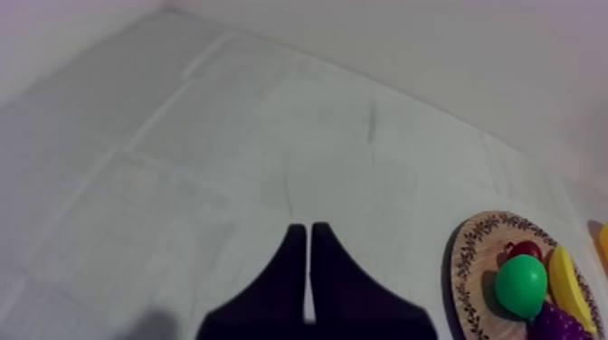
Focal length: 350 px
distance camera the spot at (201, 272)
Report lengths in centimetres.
29.8

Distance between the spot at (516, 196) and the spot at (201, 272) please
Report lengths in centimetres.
52.1

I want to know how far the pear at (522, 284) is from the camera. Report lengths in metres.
0.302

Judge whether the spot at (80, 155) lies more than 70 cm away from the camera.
No.

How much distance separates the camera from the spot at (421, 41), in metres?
0.590

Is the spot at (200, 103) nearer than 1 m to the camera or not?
Yes.

